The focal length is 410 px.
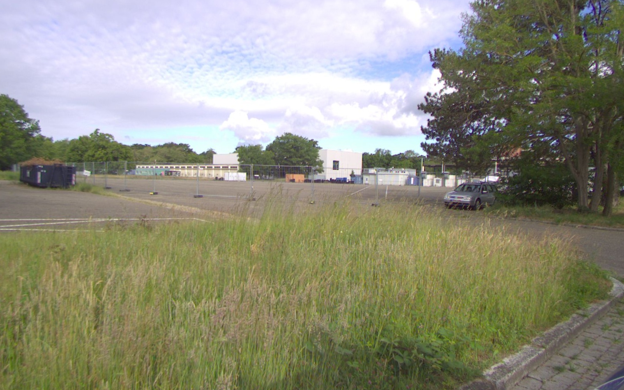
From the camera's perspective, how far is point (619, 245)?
11.1 metres

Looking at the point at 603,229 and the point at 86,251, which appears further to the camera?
the point at 603,229

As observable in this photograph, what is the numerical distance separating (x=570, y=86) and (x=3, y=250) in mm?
18987

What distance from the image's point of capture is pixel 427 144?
27.2 metres

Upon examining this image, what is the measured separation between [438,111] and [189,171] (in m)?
16.1

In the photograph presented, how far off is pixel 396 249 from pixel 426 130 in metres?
24.9

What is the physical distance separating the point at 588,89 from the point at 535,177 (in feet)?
15.2

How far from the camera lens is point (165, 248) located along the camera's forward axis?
5401 mm

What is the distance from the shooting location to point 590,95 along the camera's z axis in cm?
1617

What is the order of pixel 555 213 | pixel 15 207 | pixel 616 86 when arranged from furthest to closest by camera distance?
1. pixel 555 213
2. pixel 616 86
3. pixel 15 207

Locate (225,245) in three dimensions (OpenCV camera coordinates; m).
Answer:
(-1.18, 0.66, 5.48)

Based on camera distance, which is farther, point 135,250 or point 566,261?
point 566,261

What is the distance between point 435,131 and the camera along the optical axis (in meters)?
29.2

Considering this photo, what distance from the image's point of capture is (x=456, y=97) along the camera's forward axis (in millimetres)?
22668

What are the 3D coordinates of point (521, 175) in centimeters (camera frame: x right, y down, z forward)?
(960, -88, 1961)

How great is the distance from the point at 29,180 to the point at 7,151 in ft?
146

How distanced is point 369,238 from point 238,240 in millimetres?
1924

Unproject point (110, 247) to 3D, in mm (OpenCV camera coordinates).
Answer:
(-2500, 624, 4880)

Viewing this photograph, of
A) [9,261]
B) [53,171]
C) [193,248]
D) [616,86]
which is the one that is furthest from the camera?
[53,171]

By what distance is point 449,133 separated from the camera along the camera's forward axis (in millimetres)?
29026

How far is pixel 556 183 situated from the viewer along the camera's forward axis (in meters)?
19.5

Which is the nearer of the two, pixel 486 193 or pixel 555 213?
pixel 555 213

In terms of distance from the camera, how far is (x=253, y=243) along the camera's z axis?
5.86 metres
